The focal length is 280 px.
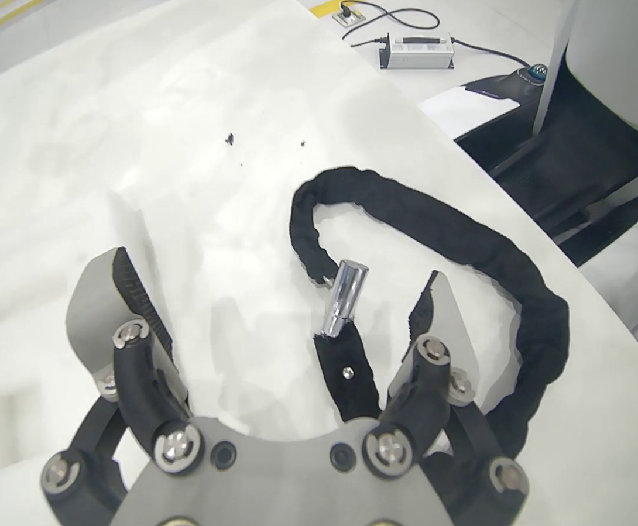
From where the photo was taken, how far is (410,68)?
1.16 metres

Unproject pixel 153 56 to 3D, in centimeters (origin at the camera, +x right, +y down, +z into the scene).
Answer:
(-21.2, -26.8, 32.3)

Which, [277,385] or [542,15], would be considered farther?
[542,15]

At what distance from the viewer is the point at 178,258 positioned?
0.23 m

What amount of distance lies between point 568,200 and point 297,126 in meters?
0.58

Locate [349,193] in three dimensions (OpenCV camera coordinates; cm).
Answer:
(2.5, -5.8, 23.6)

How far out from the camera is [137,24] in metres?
0.35

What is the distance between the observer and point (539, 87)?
60.8 cm

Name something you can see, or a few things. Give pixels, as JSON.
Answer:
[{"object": "chain lock", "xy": [542, 319]}]

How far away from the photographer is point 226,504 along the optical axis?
0.167ft

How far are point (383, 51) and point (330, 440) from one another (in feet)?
4.75

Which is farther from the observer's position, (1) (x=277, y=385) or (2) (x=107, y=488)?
(1) (x=277, y=385)

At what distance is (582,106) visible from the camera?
471mm

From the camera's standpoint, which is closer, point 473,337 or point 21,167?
point 473,337

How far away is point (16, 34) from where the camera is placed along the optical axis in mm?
1384

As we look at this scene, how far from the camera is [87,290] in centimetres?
8.1

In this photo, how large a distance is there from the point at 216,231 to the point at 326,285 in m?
0.11

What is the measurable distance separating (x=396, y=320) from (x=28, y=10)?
303.8 cm
